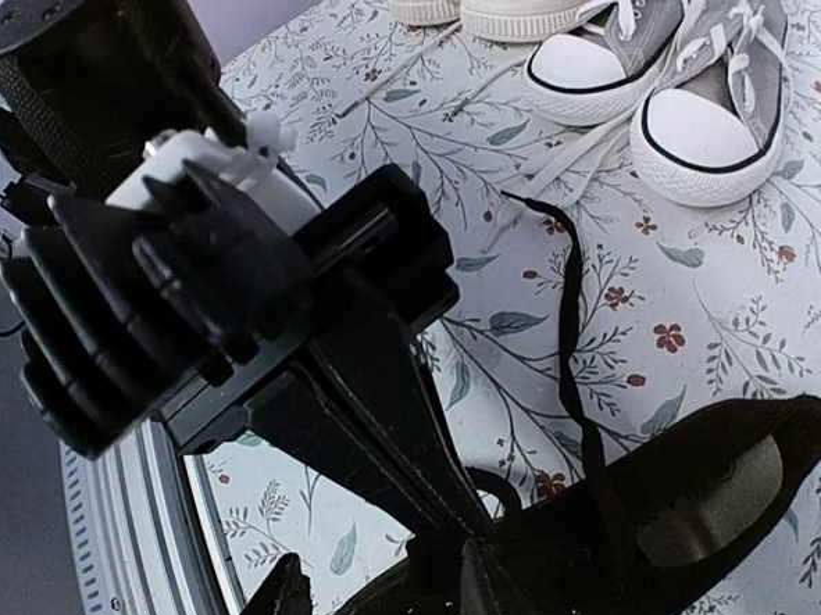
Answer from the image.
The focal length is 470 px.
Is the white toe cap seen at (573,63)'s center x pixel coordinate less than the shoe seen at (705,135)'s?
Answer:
yes
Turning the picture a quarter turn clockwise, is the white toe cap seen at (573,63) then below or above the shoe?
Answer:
above
